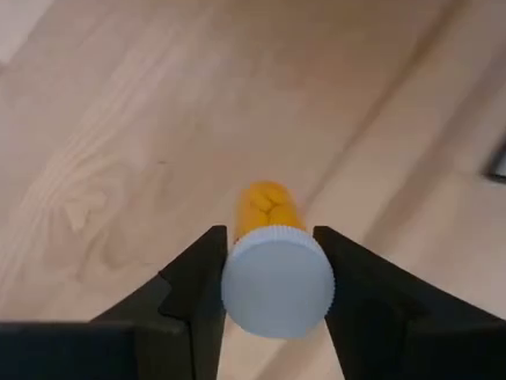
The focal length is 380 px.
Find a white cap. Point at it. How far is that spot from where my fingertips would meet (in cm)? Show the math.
Where the fingertips would meet: pixel (269, 244), depth ≈ 11.0 cm
White cap: pixel (276, 277), depth ≈ 7.9 cm
Ahead = object depth - fingertip depth = 7.9 - 11.0 = -3.1 cm
Right of the fingertips ≈ -0.1 cm
Down from the fingertips ≈ 0.2 cm
Distance = √(ahead² + right² + down²) = √((-3.1)² + (-0.1)² + 0.2²) = 3.1 cm
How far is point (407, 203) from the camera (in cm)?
24.4
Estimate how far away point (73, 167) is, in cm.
21.7
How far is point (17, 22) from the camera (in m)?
0.203
